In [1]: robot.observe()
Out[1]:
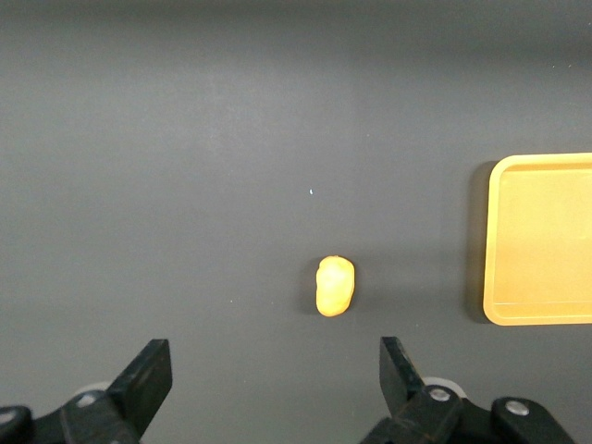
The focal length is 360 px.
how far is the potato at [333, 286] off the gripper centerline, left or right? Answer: That's 6.0 centimeters to the right.
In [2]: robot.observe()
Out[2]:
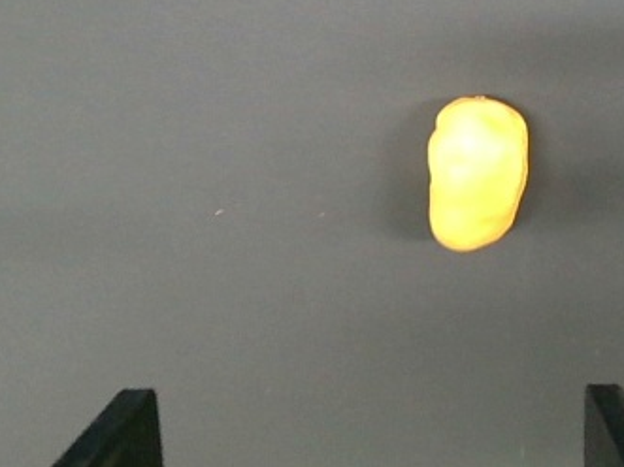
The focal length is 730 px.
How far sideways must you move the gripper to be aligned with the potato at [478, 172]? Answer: That's 4.2 centimeters to the right.
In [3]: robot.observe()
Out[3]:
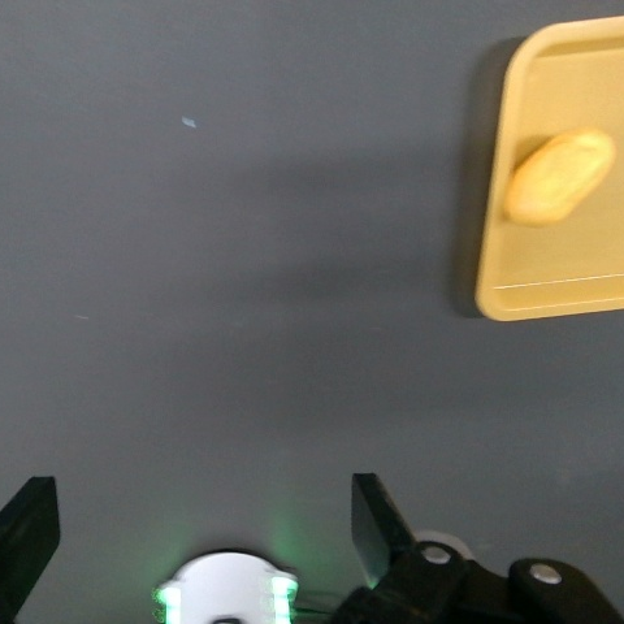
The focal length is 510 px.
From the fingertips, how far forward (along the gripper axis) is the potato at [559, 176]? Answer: About 25.9 centimeters, forward only.
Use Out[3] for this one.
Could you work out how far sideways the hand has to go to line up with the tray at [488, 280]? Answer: Looks like 25.1 centimeters to the right.
